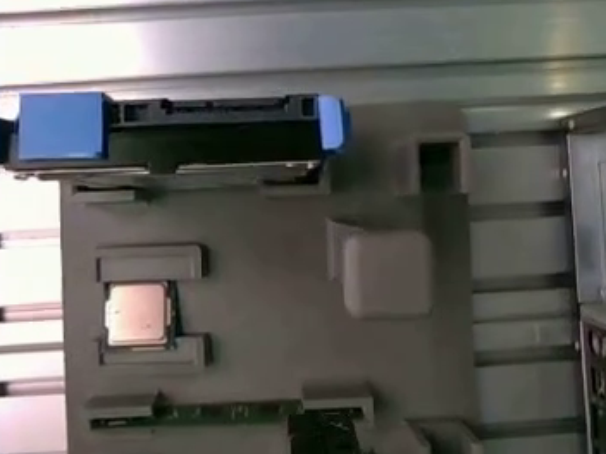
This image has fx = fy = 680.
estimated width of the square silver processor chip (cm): 3.3
